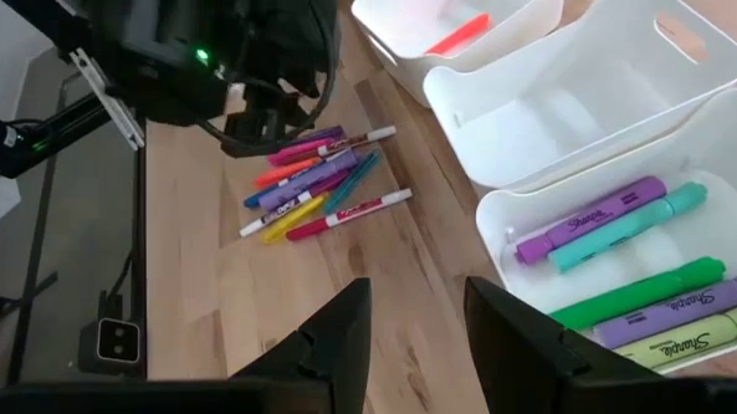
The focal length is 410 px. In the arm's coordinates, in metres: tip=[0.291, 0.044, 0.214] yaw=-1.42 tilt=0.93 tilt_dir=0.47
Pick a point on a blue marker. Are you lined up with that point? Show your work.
Blue marker: at (607, 236)
Spot straight below the gripper: (521, 388)
Error right in the image ≈ 0.079 m
Error up in the image ≈ 0.099 m
Image right, in the arm's axes = (cos(yaw), sin(yaw)) = (cos(-1.42), sin(-1.42)) = (0.150, -0.989)
Image up, in the arm's axes = (-sin(yaw), cos(yaw)) = (0.989, 0.150)
Move = error right × image right + error up × image up = 0.079 × (0.150, -0.989) + 0.099 × (0.989, 0.150) = (0.110, -0.063) m
New position = tip + move = (0.291, 0.044) + (0.110, -0.063) = (0.401, -0.019) m
Length of the move = √(0.110² + (-0.063)²) = 0.127 m
Lined up (within 0.02 m)? 0.127 ≥ 0.02, so no
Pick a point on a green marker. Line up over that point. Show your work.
Green marker: at (697, 274)
Spot straight below the gripper: (521, 388)
Error right in the image ≈ 0.125 m
Error up in the image ≈ 0.064 m
Image right, in the arm's axes = (cos(yaw), sin(yaw)) = (cos(-1.42), sin(-1.42)) = (0.150, -0.989)
Image up, in the arm's axes = (-sin(yaw), cos(yaw)) = (0.989, 0.150)
Move = error right × image right + error up × image up = 0.125 × (0.150, -0.989) + 0.064 × (0.989, 0.150) = (0.082, -0.114) m
New position = tip + move = (0.291, 0.044) + (0.082, -0.114) = (0.373, -0.070) m
Length of the move = √(0.082² + (-0.114)²) = 0.140 m
Lined up already (within 0.02 m)? 0.140 ≥ 0.02, so no
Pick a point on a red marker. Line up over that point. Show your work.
Red marker: at (322, 224)
Spot straight below the gripper: (521, 388)
Error right in the image ≈ -0.166 m
Error up in the image ≈ 0.160 m
Image right, in the arm's axes = (cos(yaw), sin(yaw)) = (cos(-1.42), sin(-1.42)) = (0.150, -0.989)
Image up, in the arm's axes = (-sin(yaw), cos(yaw)) = (0.989, 0.150)
Move = error right × image right + error up × image up = -0.166 × (0.150, -0.989) + 0.160 × (0.989, 0.150) = (0.133, 0.188) m
New position = tip + move = (0.291, 0.044) + (0.133, 0.188) = (0.424, 0.232) m
Length of the move = √(0.133² + 0.188²) = 0.230 m
Lined up already (within 0.02 m)? 0.230 ≥ 0.02, so no
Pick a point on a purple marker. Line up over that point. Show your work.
Purple marker: at (643, 192)
Spot straight below the gripper: (521, 388)
Error right in the image ≈ 0.111 m
Error up in the image ≈ 0.130 m
Image right, in the arm's axes = (cos(yaw), sin(yaw)) = (cos(-1.42), sin(-1.42)) = (0.150, -0.989)
Image up, in the arm's axes = (-sin(yaw), cos(yaw)) = (0.989, 0.150)
Move = error right × image right + error up × image up = 0.111 × (0.150, -0.989) + 0.130 × (0.989, 0.150) = (0.145, -0.090) m
New position = tip + move = (0.291, 0.044) + (0.145, -0.090) = (0.436, -0.046) m
Length of the move = √(0.145² + (-0.090)²) = 0.171 m
Lined up already (within 0.02 m)? 0.171 ≥ 0.02, so no
